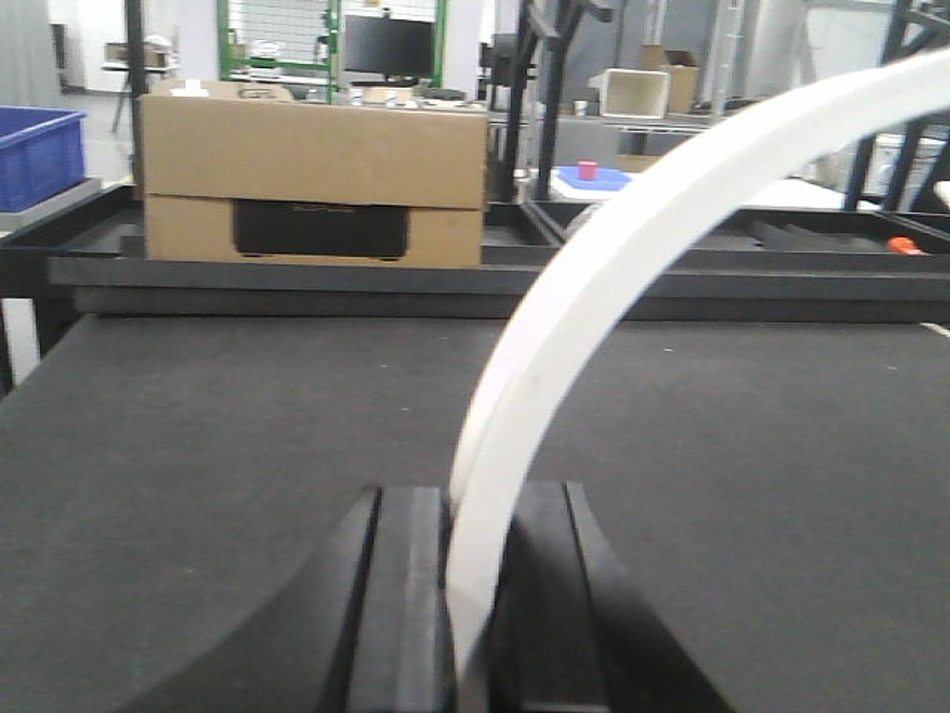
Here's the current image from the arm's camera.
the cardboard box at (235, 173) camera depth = 39 inches
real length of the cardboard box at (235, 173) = 18 inches
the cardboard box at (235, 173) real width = 9 inches
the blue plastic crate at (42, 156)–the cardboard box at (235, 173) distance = 34 inches
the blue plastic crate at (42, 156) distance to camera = 63 inches
